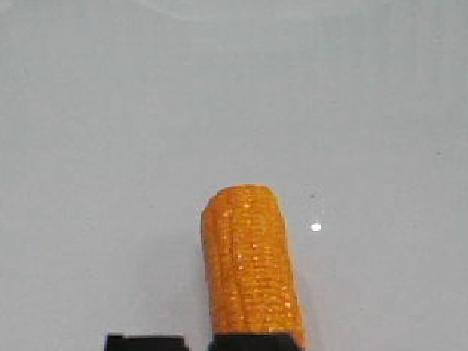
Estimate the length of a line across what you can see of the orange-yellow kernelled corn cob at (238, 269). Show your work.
Real span ≈ 3.8 cm
Edge pixels: (207, 275), (289, 261)
Span in pixels = √((289 − 207)² + (275 − 261)²) = 83 px
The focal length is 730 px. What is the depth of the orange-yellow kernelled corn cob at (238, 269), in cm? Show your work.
Distance = focal length × real span / span in pixels = 730 × 3.8 / 83 = 33.4 cm
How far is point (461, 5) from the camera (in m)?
0.692
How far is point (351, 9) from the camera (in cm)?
71.4
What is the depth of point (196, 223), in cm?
43.0
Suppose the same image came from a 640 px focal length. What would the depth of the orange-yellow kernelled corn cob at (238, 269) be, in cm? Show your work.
Distance = focal length × real span / span in pixels = 640 × 3.8 / 83 = 29.3 cm
